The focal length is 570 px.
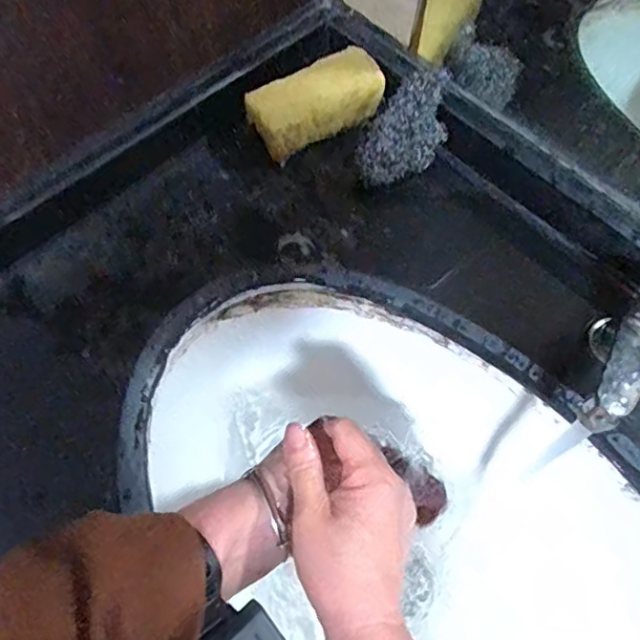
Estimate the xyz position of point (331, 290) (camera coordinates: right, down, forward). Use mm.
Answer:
(10, -24, 475)

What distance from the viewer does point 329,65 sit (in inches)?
19.51

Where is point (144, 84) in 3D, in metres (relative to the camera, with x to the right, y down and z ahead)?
(-0.142, -0.190, 0.457)

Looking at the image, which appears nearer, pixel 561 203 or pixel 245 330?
pixel 561 203

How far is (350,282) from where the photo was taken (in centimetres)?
47.2

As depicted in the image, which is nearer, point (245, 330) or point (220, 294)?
point (220, 294)

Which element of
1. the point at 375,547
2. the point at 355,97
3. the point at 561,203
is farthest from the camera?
the point at 355,97

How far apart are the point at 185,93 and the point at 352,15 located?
0.17m

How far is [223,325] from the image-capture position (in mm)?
496

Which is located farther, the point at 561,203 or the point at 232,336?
the point at 232,336

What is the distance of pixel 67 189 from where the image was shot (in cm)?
45.8

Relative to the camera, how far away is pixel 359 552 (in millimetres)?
294

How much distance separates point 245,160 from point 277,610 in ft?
1.29

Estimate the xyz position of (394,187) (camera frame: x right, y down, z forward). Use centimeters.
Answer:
(6.4, -11.3, 48.5)

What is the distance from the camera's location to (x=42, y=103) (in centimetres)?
40.0

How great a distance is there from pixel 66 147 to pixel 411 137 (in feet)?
0.91

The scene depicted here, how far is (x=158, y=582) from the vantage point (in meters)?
0.29

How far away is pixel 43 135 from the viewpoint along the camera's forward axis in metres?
0.42

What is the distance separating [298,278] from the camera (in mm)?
475

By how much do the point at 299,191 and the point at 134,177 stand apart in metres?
0.14

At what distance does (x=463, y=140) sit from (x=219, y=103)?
216mm

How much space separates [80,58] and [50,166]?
8.7 cm

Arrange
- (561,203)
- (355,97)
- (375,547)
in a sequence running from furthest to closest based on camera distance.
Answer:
(355,97) → (561,203) → (375,547)
